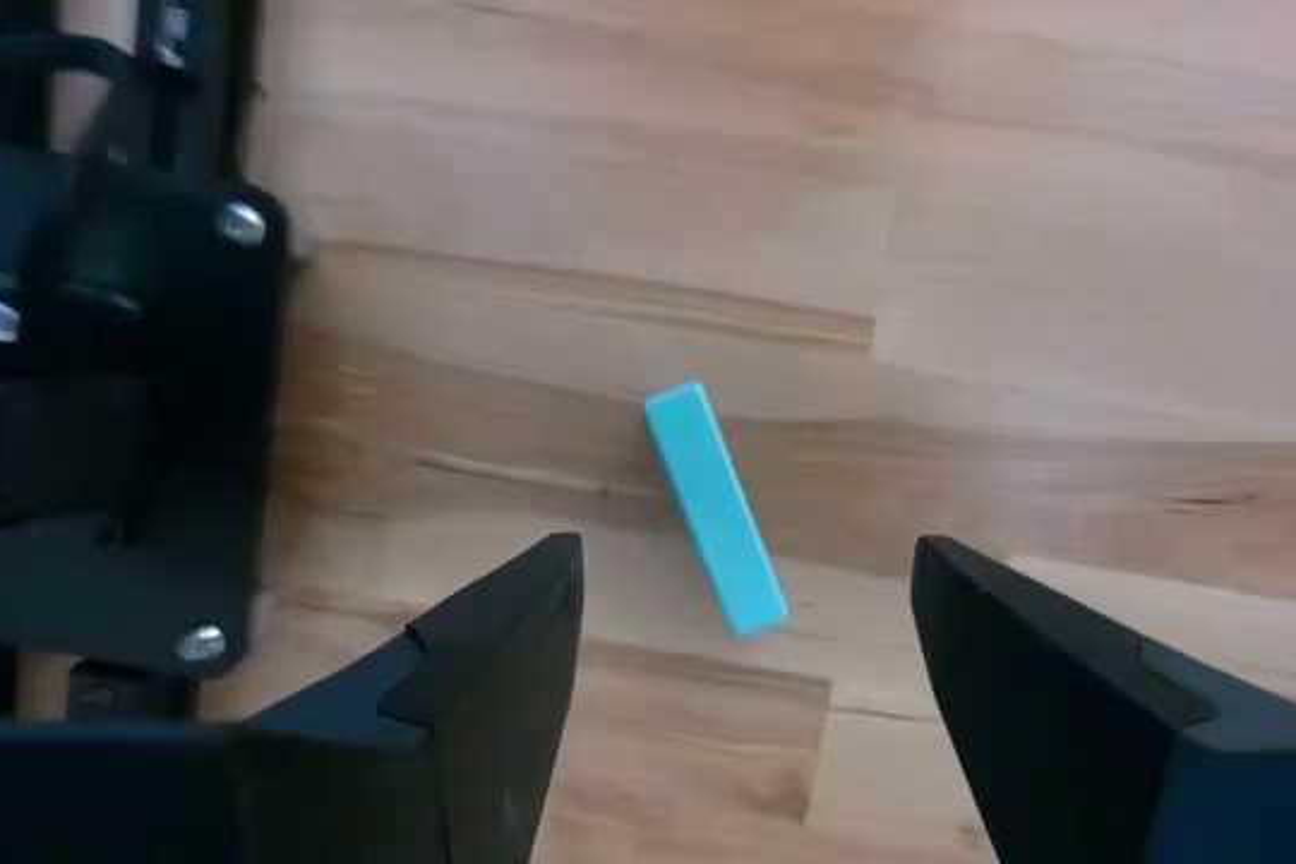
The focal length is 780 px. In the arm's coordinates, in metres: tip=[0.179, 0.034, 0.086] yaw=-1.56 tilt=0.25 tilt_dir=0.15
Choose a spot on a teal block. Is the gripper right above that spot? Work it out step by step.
Teal block: pixel (716, 510)
Spot straight below the gripper: (745, 489)
Gap right in the picture ~ -0.007 m
Gap up in the picture ~ -0.005 m
Picture right, in the arm's axes = (cos(yaw), sin(yaw)) = (cos(-1.56), sin(-1.56)) = (0.011, -1.000)
Picture up, in the arm's axes = (-sin(yaw), cos(yaw)) = (1.000, 0.011)
Move = gap right * picture right + gap up * picture up = -0.007 * (0.011, -1.000) + (-0.005) * (1.000, 0.011) = (-0.005, 0.007) m
Target = tip + move = (0.179, 0.034) + (-0.005, 0.007) = (0.174, 0.041) m
Length of the move = sqrt((-0.005)**2 + 0.007**2) = 0.009 m
Lined up (within 0.02 m)? 0.009 < 0.02, so yes
